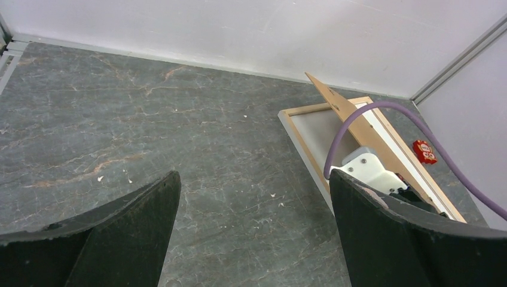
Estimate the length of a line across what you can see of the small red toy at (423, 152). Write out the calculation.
Actual size ~ 7.4 cm
Endpoints: (418, 140), (429, 164)
Apparent size = sqrt((429 - 418)**2 + (164 - 140)**2) = 26 px
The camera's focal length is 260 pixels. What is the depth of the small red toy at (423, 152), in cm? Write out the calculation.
Depth = focal length * actual size / apparent size = 260 * 7.4 / 26 = 74.0 cm
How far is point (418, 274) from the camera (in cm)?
6.8
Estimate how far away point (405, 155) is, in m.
0.706
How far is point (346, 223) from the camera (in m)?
0.121
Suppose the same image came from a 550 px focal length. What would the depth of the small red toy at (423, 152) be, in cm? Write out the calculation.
Depth = focal length * actual size / apparent size = 550 * 7.4 / 26 = 156.5 cm
